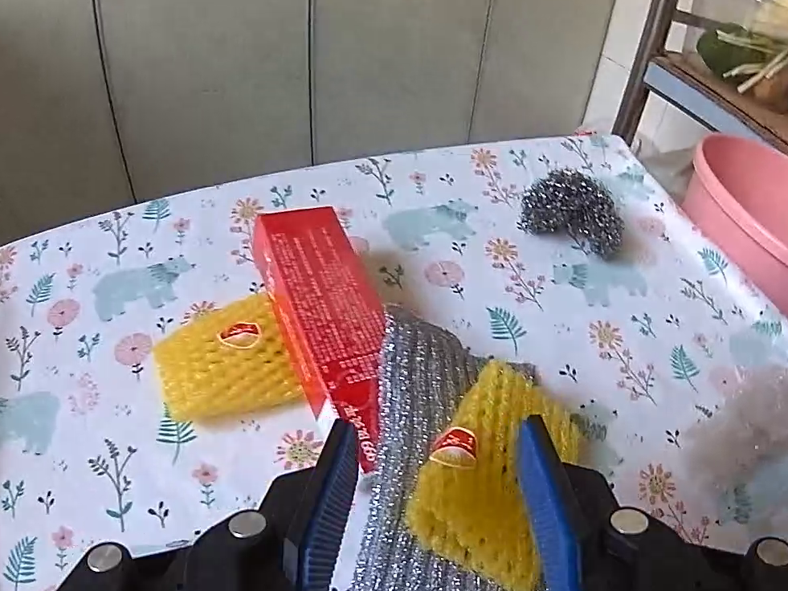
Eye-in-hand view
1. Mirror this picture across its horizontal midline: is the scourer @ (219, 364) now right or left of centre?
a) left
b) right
a) left
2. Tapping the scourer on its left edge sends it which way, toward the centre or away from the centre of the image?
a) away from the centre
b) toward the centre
b) toward the centre
